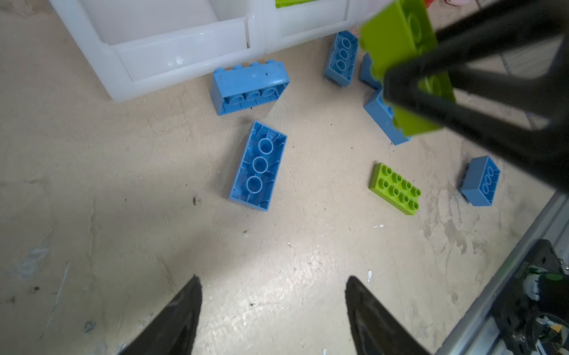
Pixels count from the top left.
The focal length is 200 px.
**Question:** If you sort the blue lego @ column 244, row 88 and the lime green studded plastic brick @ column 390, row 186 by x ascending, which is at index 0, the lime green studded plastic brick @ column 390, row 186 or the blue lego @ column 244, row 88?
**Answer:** the blue lego

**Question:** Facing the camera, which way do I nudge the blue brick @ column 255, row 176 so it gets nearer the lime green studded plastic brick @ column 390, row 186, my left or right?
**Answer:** left

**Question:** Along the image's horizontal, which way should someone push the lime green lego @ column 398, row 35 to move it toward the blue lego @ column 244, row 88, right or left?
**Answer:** left

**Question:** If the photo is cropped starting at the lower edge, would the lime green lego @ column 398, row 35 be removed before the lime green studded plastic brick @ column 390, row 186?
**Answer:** no

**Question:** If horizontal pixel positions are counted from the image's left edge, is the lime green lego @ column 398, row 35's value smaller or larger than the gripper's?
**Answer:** larger

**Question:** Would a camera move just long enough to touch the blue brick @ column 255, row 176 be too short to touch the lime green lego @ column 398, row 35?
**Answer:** no

